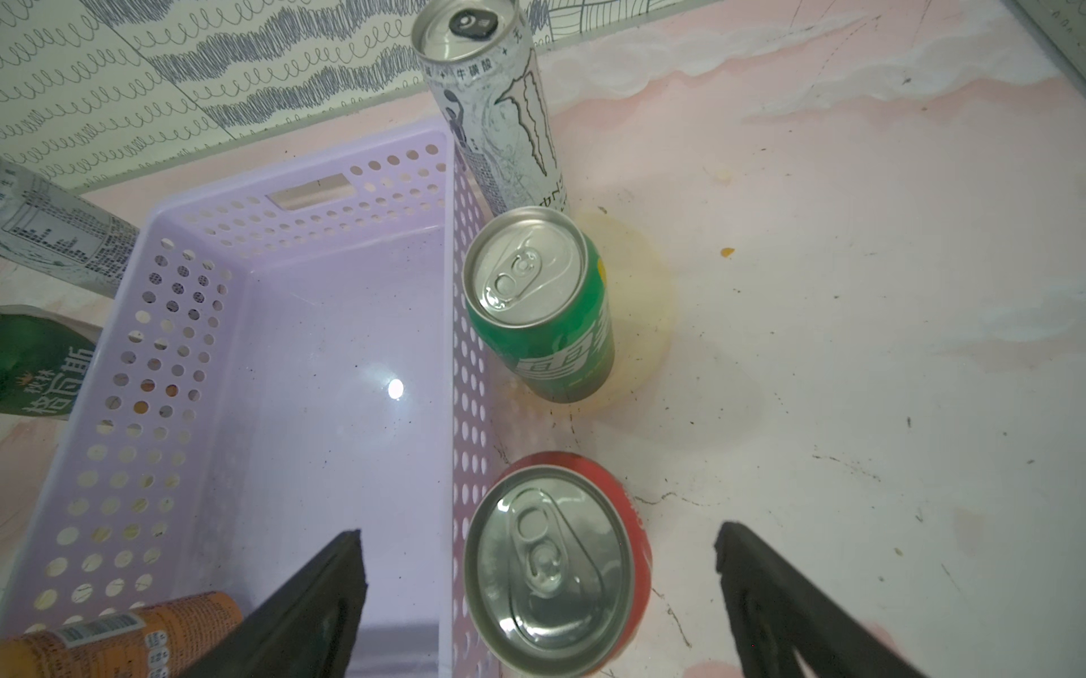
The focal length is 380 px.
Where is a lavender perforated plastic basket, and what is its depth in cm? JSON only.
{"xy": [280, 413], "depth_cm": 29.7}
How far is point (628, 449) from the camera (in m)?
0.23
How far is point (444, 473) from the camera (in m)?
0.17
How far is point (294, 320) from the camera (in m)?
0.33
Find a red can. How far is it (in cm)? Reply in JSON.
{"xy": [556, 547], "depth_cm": 12.0}
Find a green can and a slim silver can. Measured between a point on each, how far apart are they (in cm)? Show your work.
Green can: pixel (533, 264), depth ≈ 15.8 cm
Slim silver can: pixel (469, 36), depth ≈ 17.5 cm
Gap across the image ≈ 10.5 cm
Depth gap = 17.5 - 15.8 = 1.7 cm
Distance = √(gap across the image² + depth gap²) = √(10.5² + 1.7²) = 10.6 cm
